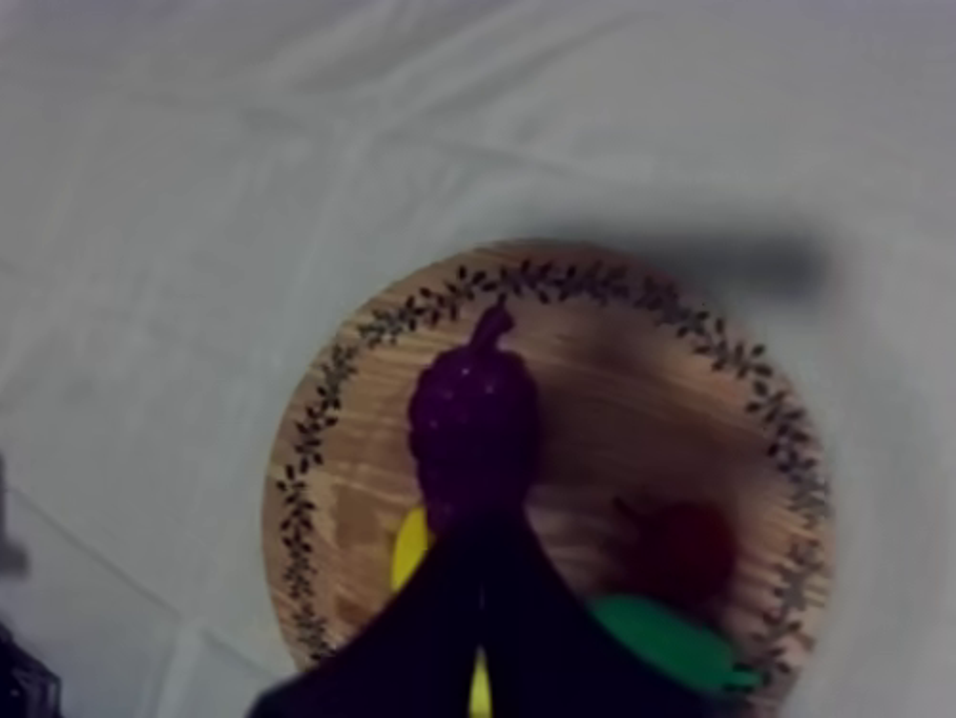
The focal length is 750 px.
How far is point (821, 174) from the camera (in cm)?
36.0
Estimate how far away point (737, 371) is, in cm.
35.2
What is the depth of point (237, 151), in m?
0.458
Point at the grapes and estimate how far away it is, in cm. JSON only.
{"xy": [474, 421], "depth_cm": 36.2}
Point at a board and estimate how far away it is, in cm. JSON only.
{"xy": [745, 382], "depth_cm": 35.0}
